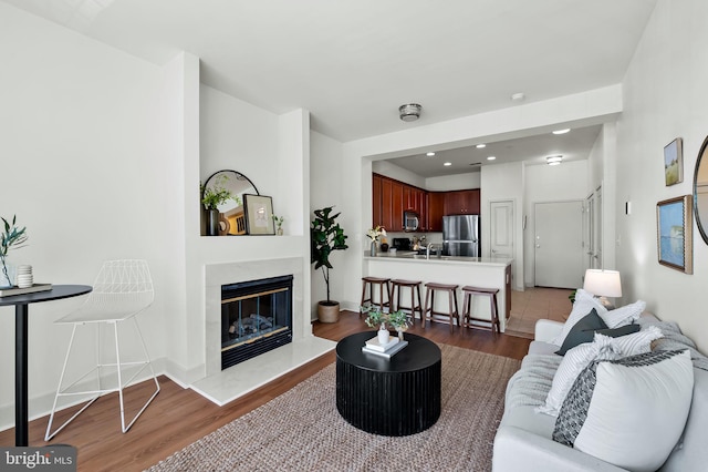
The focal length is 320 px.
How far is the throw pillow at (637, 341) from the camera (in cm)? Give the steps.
Edges: (613, 351), (663, 334)
True size ≈ 23.9 cm
Size in the image = √((663 - 613)² + (351 - 334)²) = 53 px
Distance = focal length × true size / size in the image = 320 × 23.9 / 53 = 144.3 cm
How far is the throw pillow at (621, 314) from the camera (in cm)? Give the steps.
Edges: (603, 318), (646, 305)
True size ≈ 28.0 cm
Size in the image = √((646 - 603)² + (318 - 305)²) = 45 px
Distance = focal length × true size / size in the image = 320 × 28.0 / 45 = 199.1 cm
